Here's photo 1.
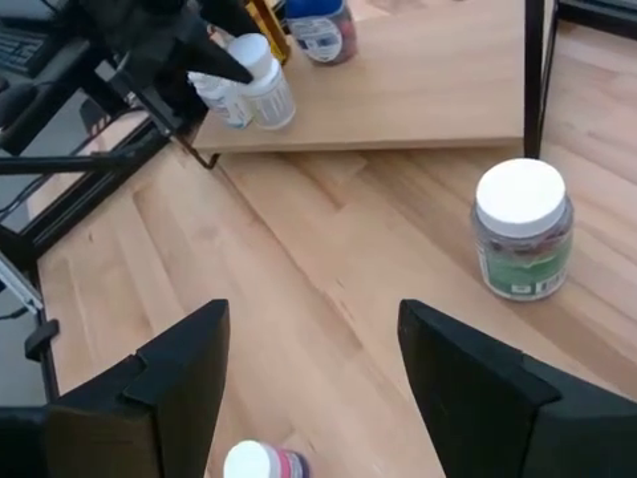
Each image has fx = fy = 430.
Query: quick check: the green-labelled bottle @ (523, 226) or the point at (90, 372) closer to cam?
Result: the green-labelled bottle @ (523, 226)
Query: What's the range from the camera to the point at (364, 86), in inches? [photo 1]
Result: roughly 19.3 inches
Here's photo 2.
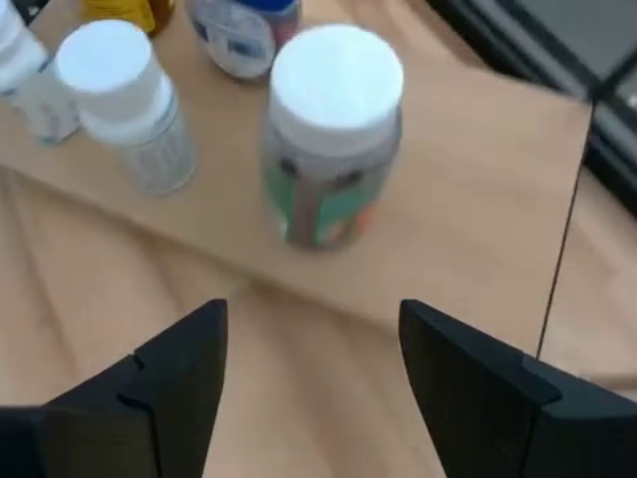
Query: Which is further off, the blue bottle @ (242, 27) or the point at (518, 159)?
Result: the point at (518, 159)
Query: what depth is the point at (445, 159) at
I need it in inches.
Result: roughly 11.3 inches
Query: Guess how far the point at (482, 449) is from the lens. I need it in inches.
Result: roughly 3.0 inches
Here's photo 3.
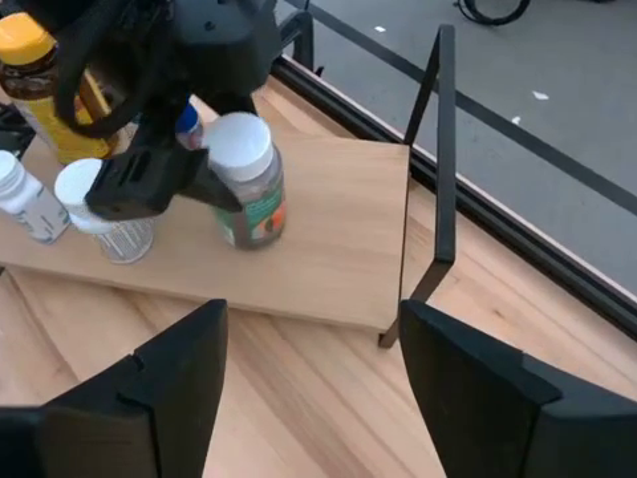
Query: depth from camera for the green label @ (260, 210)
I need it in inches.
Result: roughly 13.2 inches
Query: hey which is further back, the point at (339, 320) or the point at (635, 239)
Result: the point at (635, 239)
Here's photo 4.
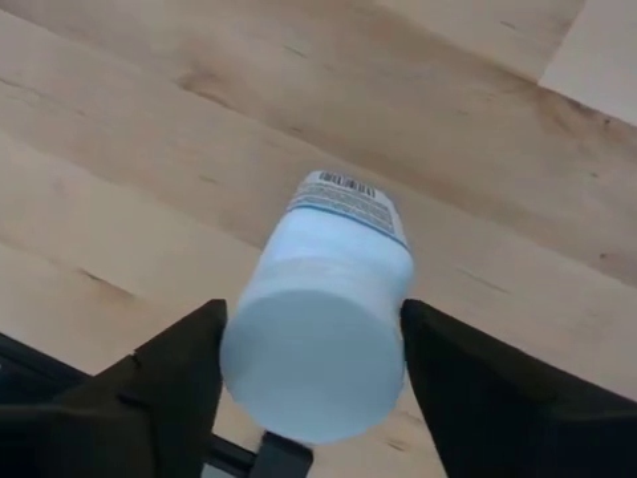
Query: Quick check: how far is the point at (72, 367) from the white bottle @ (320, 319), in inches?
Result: roughly 7.0 inches
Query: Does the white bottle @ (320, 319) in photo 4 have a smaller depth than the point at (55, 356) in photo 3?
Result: yes
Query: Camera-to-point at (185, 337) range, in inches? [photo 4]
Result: roughly 3.1 inches
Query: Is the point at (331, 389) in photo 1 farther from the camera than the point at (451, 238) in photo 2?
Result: yes
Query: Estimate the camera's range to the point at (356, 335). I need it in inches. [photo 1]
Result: roughly 15.7 inches
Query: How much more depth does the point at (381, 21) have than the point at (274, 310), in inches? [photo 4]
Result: roughly 2.2 inches
